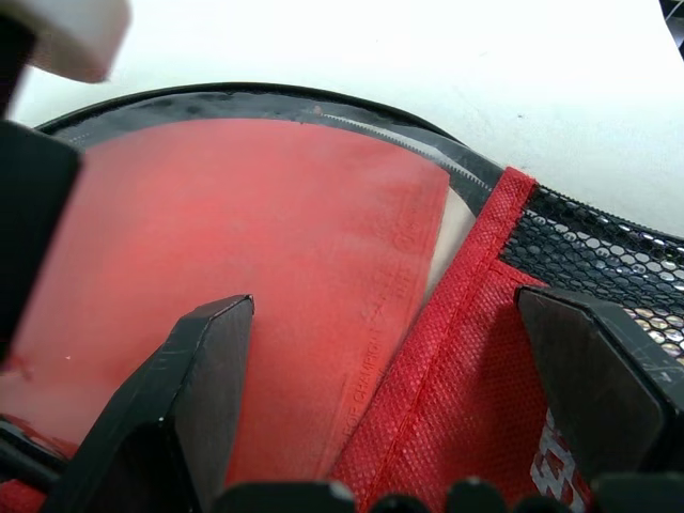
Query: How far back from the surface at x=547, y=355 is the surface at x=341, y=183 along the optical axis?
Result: 4.6cm
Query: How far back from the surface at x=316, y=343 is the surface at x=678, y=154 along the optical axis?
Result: 5.5cm
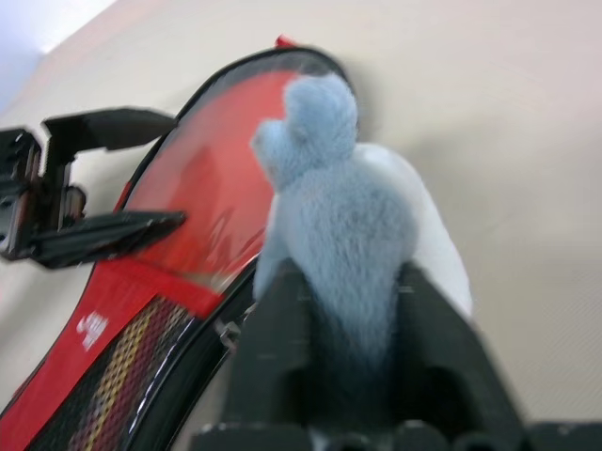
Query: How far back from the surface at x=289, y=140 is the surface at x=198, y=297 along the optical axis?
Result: 5.9cm
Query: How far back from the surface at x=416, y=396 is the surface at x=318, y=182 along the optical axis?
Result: 2.1cm
